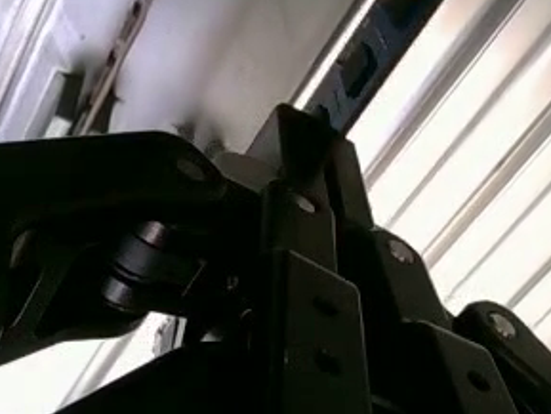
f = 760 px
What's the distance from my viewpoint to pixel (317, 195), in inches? Estimated at 4.9 in.
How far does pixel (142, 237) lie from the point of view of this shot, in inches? I'd estimate 4.0 in.
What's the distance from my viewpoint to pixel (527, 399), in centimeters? Maybe 10.6 cm.
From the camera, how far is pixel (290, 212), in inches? Approximately 4.4 in.
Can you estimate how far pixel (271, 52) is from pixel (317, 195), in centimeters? Around 9.6 cm, point to point.
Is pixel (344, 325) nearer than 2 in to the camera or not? No.
